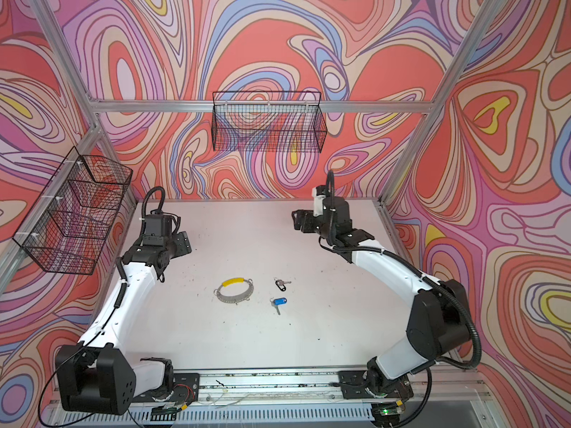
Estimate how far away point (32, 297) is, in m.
0.685
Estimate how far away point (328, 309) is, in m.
0.912
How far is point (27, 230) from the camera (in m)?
0.642
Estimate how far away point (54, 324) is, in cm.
75.6
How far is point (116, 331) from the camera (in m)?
0.428
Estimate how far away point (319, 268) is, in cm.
101.2
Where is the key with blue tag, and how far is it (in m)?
(282, 301), 0.917 m
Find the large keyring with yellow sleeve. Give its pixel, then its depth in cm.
(236, 299), 91.7 cm
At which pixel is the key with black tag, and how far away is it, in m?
(280, 283), 0.962 m
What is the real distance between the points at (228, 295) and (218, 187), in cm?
52.7
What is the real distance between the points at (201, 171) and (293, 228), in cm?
55.2
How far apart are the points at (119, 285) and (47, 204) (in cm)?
38.7
